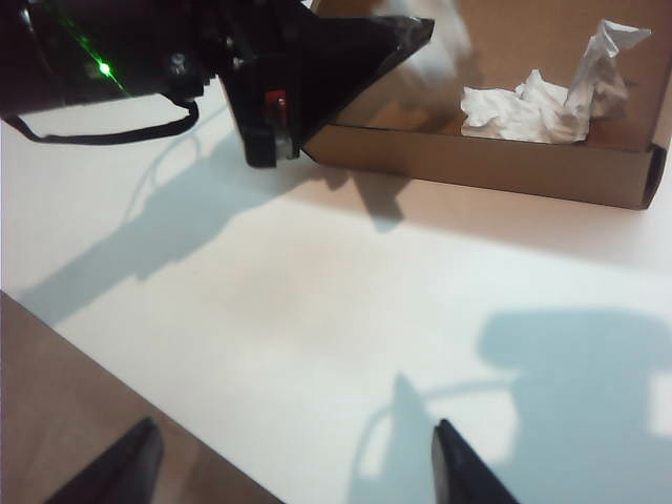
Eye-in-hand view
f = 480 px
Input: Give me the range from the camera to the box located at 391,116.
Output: around 32.1 cm
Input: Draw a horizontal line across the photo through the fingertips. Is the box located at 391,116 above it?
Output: yes
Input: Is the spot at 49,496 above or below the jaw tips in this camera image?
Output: below
